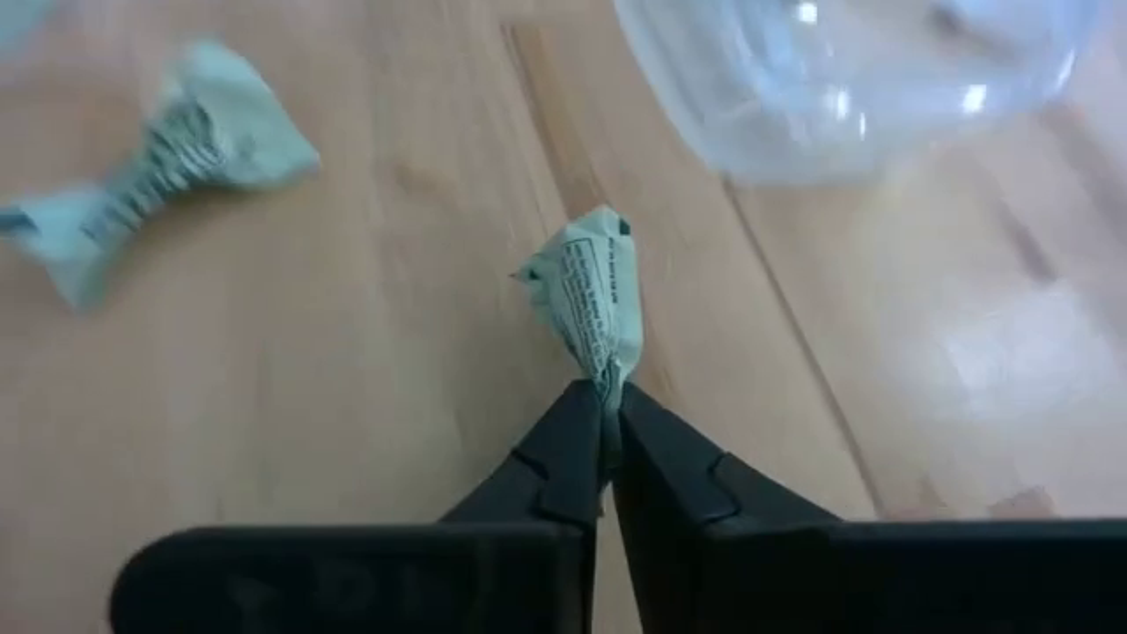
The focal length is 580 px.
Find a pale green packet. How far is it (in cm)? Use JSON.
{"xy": [224, 140], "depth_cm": 11.8}
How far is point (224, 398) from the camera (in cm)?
10.7
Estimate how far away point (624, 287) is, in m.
0.111
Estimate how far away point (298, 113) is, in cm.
13.5
